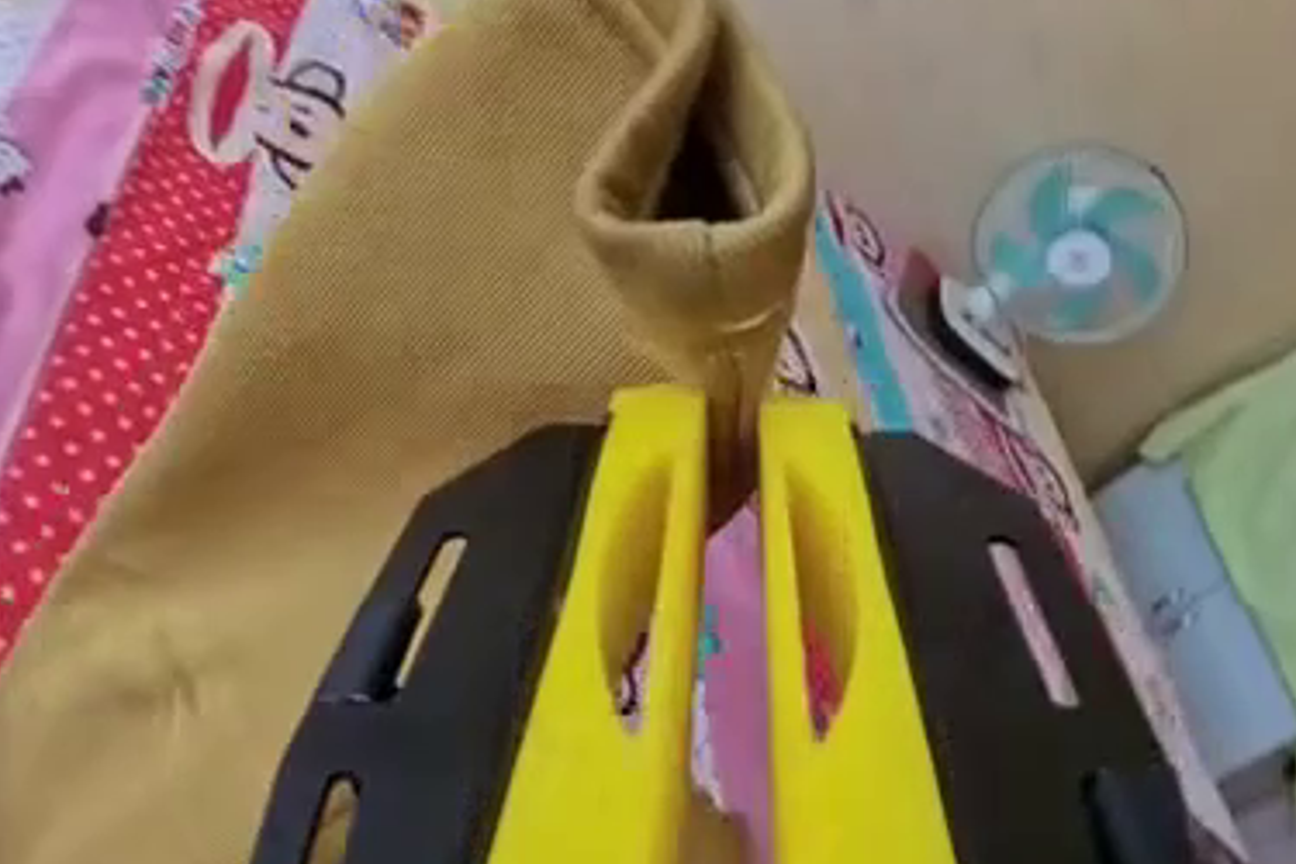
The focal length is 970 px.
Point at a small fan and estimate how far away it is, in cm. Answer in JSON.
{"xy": [1083, 240], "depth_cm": 157.1}
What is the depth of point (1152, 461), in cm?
250.4
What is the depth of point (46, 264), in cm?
58.0
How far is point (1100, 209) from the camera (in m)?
1.540
